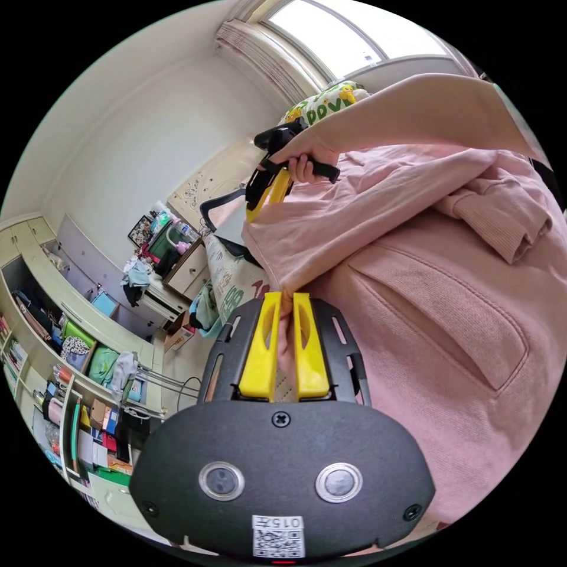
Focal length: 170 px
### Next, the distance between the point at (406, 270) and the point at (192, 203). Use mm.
2889 millimeters

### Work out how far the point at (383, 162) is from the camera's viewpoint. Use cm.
26.3 centimeters

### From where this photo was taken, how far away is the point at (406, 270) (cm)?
14.3 centimeters

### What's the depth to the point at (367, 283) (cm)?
17.4 centimeters

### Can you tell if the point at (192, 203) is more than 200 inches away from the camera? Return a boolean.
false

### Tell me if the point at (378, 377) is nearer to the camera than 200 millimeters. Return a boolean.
true

